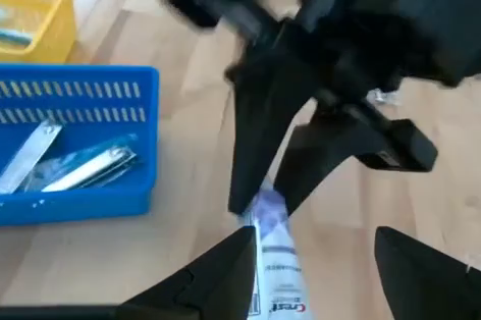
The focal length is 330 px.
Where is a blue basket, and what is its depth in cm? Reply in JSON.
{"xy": [100, 98], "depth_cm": 26.5}
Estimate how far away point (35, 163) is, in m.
0.247
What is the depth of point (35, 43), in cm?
24.9
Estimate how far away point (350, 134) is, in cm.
17.5
